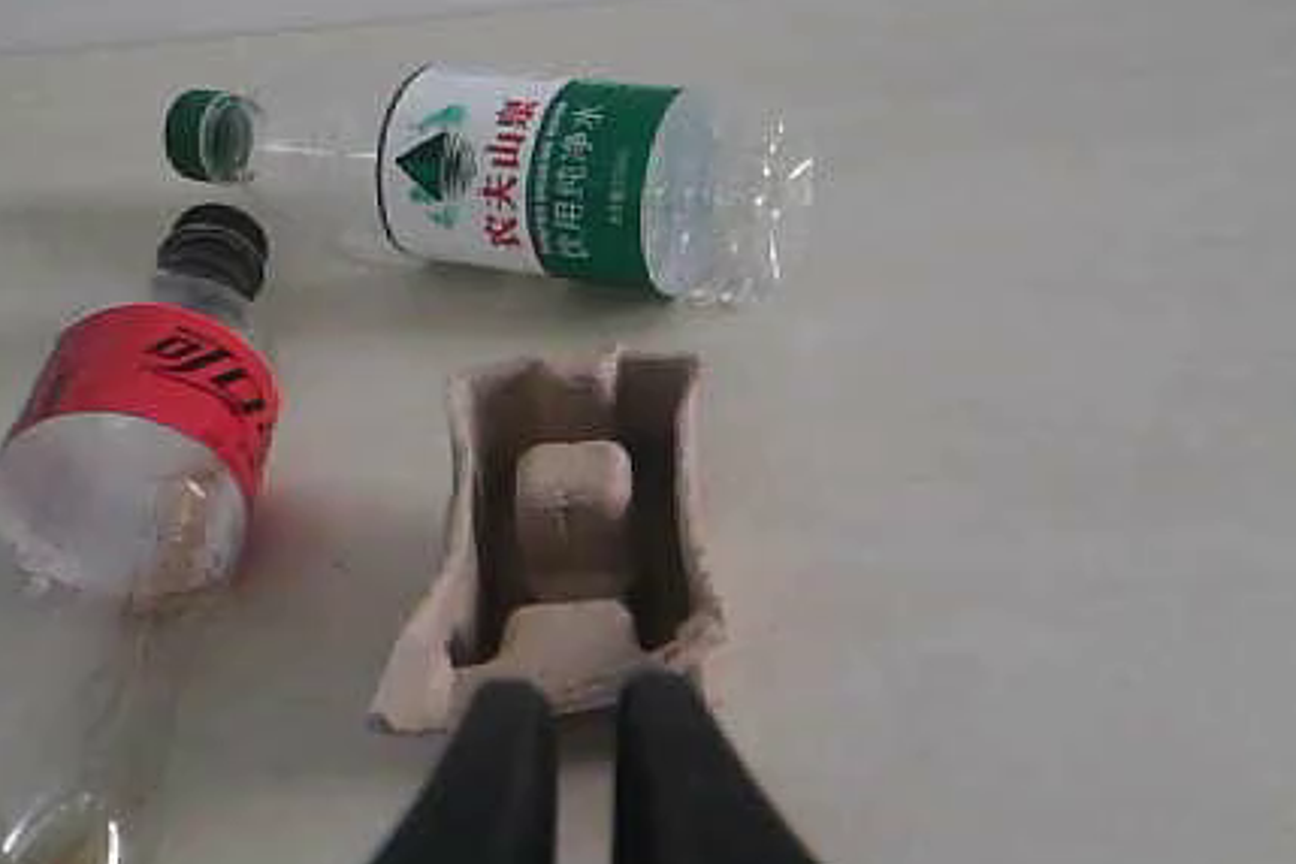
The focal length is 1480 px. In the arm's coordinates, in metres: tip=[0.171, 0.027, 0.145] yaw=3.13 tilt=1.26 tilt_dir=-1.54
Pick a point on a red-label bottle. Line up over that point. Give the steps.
Red-label bottle: at (77, 596)
Going straight down, the gripper lands: below the picture
Gap right in the picture ≈ -0.136 m
Gap up in the picture ≈ 0.171 m
Picture right, in the arm's axes = (cos(yaw), sin(yaw)) = (cos(3.13), sin(3.13)) = (-1.000, 0.012)
Picture up, in the arm's axes = (-sin(yaw), cos(yaw)) = (-0.012, -1.000)
Move = gap right * picture right + gap up * picture up = -0.136 * (-1.000, 0.012) + 0.171 * (-0.012, -1.000) = (0.134, -0.173) m
Target = tip + move = (0.171, 0.027) + (0.134, -0.173) = (0.305, -0.146) m
Length of the move = sqrt(0.134^2 + (-0.173)^2) = 0.219 m
Lined up before the move (within 0.02 m)? 0.219 >= 0.02, so no
